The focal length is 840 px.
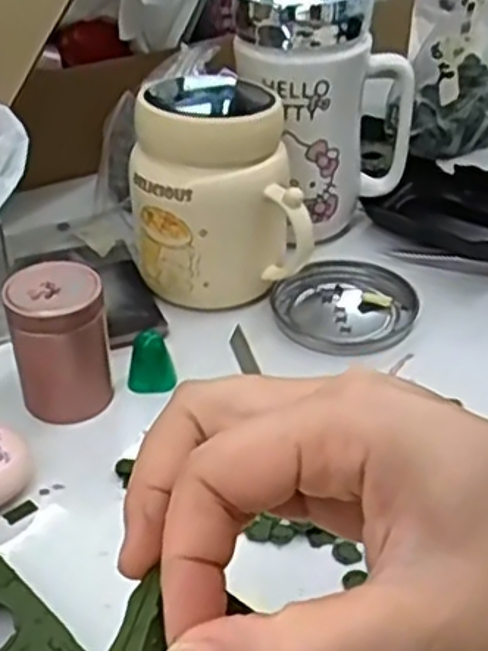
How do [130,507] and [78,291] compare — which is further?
[78,291]

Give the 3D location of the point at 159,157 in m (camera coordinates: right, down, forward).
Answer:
(-0.043, -0.084, 0.435)

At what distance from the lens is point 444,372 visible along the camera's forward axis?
43.2 cm

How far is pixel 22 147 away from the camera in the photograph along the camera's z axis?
1.480 ft

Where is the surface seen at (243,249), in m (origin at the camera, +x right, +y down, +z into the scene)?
(-0.001, -0.040, 0.453)

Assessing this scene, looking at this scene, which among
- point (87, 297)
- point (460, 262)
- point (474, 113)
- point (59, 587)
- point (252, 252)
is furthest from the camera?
point (474, 113)

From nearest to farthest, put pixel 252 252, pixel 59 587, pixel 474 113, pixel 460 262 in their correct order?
pixel 59 587
pixel 252 252
pixel 460 262
pixel 474 113

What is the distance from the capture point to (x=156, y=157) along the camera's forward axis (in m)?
0.44

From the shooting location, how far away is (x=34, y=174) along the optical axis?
0.61 meters

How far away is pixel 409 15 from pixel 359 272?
11.20 inches

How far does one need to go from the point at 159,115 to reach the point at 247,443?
0.27 meters

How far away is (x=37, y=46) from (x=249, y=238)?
0.16 meters

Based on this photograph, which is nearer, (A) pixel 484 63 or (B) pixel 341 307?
(B) pixel 341 307

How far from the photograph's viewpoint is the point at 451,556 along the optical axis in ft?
0.58

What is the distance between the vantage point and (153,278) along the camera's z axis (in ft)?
1.54

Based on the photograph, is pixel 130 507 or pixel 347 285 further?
pixel 347 285

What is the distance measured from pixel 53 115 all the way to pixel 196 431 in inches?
16.92

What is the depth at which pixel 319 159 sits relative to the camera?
0.49 m

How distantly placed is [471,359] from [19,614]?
0.26 metres

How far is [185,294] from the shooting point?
46.5 cm

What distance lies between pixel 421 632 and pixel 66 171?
49.6cm

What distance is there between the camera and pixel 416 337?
0.45 metres

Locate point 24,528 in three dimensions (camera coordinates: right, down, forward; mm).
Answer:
(-94, 86, 347)
